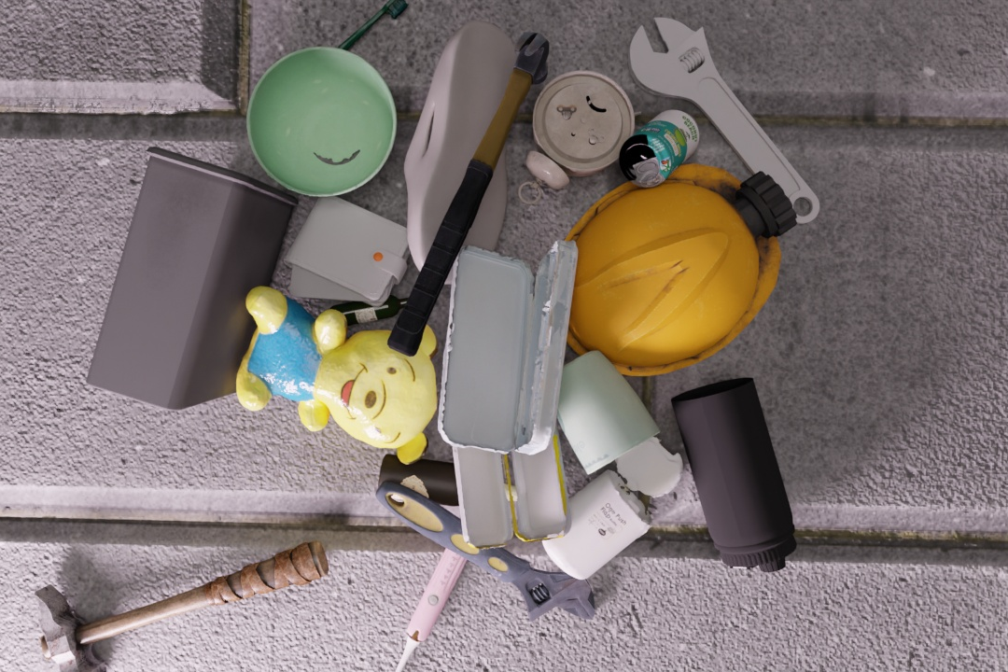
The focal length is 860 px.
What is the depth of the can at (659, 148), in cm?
86.8
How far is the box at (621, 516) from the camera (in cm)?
89.2
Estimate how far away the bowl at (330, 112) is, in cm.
89.0
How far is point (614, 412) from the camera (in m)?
0.831
